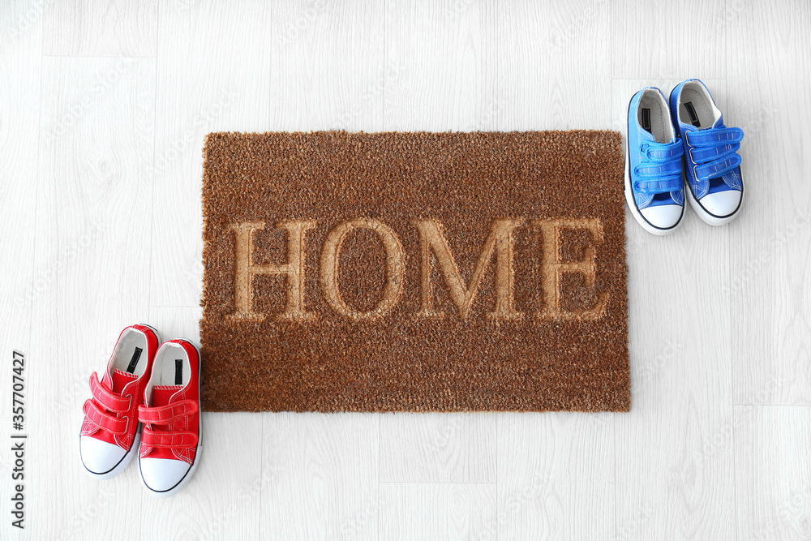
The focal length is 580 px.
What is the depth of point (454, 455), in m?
0.821
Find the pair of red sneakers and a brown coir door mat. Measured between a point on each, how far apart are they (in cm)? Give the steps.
Pair of red sneakers: pixel (147, 405), depth: about 78.8 cm
Brown coir door mat: pixel (414, 271), depth: about 83.6 cm
Difference in the image plane: about 40.8 cm
Depth difference = 83.6 - 78.8 = 4.8 cm
Total distance = sqrt(difference in the image plane^2 + depth difference^2) = sqrt(40.8^2 + 4.8^2) = 41.1 cm
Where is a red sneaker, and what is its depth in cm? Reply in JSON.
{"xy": [118, 404], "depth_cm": 79.3}
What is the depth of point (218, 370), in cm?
82.7
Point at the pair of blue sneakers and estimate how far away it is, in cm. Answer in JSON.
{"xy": [680, 158], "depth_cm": 82.5}
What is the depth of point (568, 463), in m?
0.818
